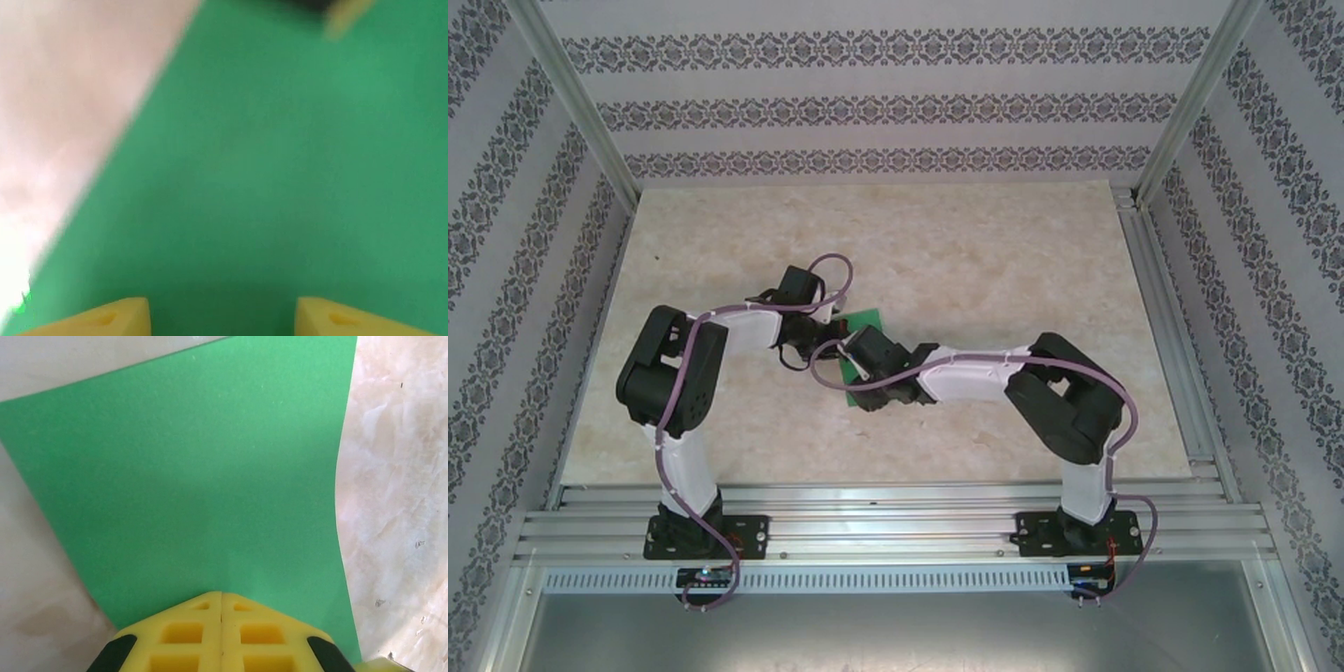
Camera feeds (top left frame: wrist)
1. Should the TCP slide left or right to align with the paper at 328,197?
Right
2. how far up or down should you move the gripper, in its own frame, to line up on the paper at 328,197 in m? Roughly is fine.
Up by 0.02m
